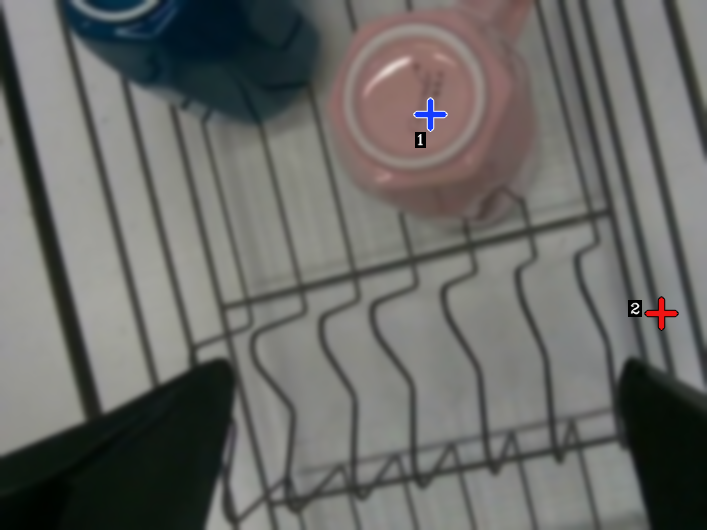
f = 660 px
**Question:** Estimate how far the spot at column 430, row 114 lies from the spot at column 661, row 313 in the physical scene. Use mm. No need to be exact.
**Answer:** Approximately 184 mm.

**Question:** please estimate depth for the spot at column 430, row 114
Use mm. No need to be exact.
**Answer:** Approximately 213 mm.

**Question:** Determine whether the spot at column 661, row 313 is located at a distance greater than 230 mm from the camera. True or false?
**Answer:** True.

